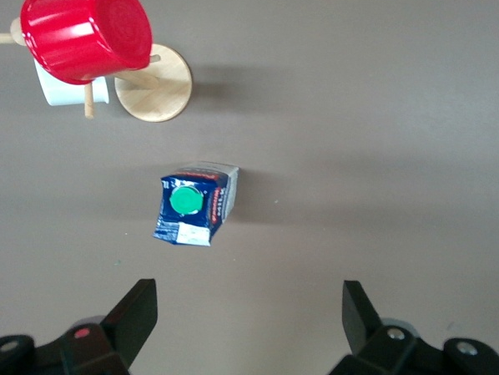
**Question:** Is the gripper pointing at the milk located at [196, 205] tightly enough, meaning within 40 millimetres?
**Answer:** No

